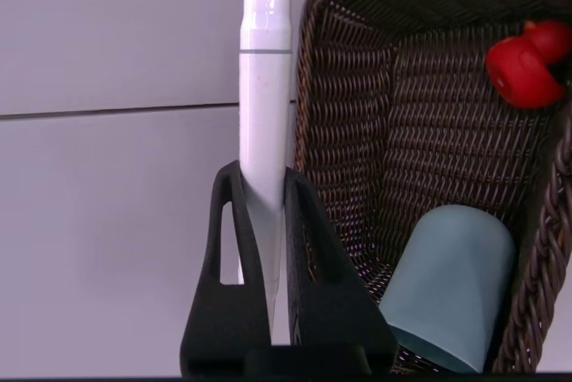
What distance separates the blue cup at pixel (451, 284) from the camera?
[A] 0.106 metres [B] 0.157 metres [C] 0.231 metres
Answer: C
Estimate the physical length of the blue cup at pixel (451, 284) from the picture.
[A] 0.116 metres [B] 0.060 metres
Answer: A
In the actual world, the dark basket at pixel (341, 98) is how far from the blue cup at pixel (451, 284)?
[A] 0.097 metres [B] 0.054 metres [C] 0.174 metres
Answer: C
